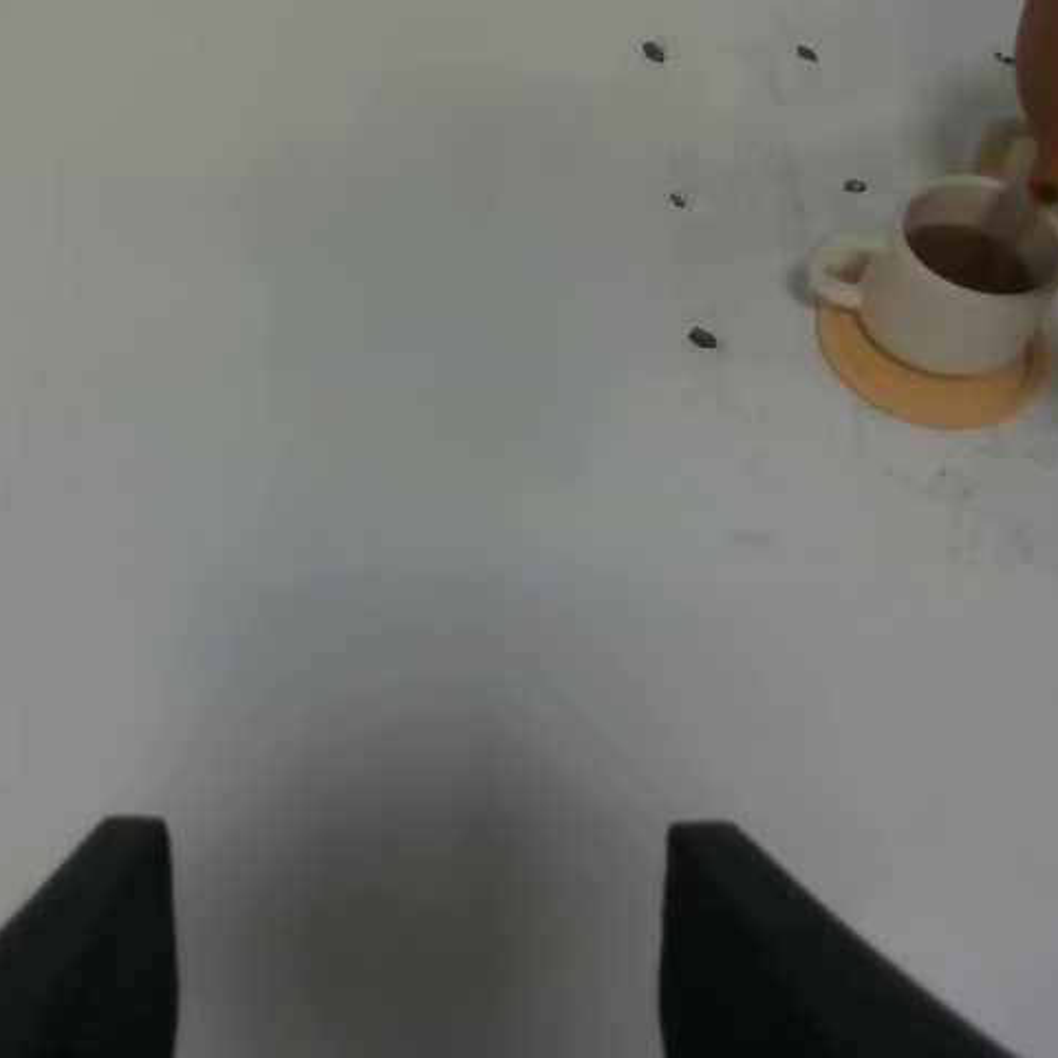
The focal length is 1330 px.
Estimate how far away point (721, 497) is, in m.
0.40
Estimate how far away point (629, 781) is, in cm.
35.4
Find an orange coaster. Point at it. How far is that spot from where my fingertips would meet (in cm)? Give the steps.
Where the fingertips would meet: pixel (430, 863), depth ≈ 12.4 cm
Orange coaster: pixel (946, 402), depth ≈ 42.4 cm
Forward = object depth - fingertip depth = 42.4 - 12.4 = 30.0 cm
Right of the fingertips ≈ 17.1 cm
Down from the fingertips ≈ -7.3 cm
Total distance = sqrt(forward^2 + right^2 + down^2) = sqrt(30.0^2 + 17.1^2 + (-7.3)^2) = 35.3 cm
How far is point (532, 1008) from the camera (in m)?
0.32
